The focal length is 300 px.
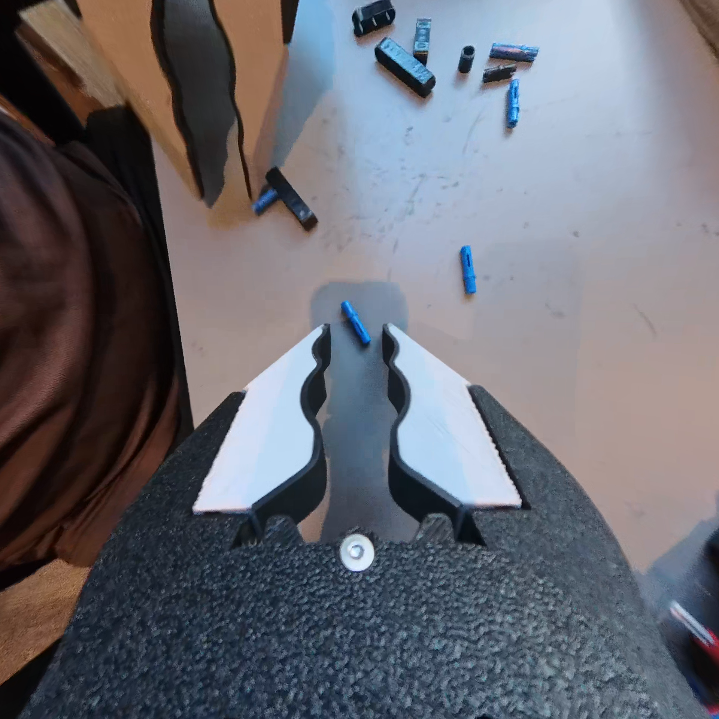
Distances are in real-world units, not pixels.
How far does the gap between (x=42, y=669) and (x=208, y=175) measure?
0.378 m

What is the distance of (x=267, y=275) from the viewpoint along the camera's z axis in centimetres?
16.2

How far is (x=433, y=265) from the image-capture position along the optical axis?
6.15 inches

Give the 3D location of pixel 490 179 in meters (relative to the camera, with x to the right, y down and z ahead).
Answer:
(0.069, -0.095, 0.159)

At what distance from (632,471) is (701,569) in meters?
0.047

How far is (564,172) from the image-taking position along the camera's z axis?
0.156m

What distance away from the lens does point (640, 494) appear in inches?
5.38

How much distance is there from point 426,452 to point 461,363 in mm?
85

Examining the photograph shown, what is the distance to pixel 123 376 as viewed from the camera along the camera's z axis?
205mm

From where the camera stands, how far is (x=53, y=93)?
1.069 ft

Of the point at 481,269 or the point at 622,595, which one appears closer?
the point at 622,595

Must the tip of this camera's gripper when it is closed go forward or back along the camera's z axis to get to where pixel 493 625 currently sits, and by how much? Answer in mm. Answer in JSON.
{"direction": "back", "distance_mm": 109}

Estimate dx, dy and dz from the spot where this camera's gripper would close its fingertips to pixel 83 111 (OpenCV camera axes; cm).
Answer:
(-58.7, -51.3, 48.9)

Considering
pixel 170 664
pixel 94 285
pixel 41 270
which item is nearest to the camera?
pixel 170 664

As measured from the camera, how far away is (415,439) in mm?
78

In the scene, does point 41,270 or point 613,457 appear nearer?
point 613,457

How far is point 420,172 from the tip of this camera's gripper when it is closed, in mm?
93

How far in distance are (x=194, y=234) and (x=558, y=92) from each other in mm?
211

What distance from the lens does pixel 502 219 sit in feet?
0.511

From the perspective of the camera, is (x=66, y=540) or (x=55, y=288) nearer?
(x=55, y=288)

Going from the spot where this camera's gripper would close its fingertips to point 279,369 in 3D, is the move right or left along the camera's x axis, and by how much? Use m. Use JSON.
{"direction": "left", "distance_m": 0.027}

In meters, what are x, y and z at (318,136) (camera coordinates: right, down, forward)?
(-0.023, -0.125, 0.169)

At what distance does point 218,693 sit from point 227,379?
13.4 centimetres

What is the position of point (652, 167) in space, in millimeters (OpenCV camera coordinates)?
(148, -97, 152)

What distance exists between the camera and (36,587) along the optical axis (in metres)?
0.835

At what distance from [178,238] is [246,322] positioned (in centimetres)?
6.4

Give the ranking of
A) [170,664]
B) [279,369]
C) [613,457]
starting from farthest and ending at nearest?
[613,457] → [279,369] → [170,664]
